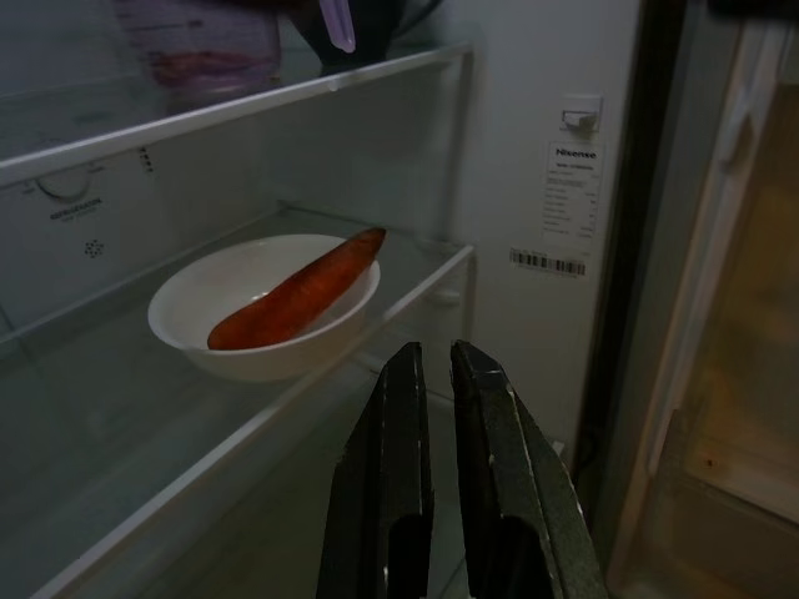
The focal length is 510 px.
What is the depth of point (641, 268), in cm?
40.8
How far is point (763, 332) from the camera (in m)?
0.40
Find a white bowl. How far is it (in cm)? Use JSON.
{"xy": [219, 285], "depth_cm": 37.3}
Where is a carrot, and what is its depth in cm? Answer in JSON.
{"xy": [300, 288], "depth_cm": 33.1}
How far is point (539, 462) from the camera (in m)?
0.07
